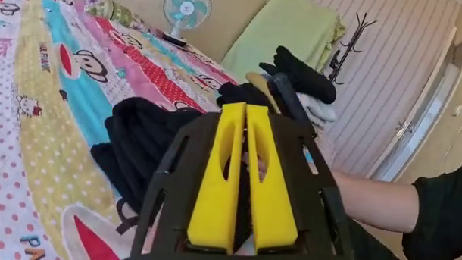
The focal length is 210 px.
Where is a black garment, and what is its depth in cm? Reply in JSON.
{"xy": [302, 77], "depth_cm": 75.6}
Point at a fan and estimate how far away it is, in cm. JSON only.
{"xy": [185, 6], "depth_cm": 133.2}
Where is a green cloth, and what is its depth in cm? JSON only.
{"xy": [307, 29], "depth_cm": 197.3}
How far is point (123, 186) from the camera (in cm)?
26.2
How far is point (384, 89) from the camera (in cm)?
193.6
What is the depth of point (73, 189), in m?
0.216
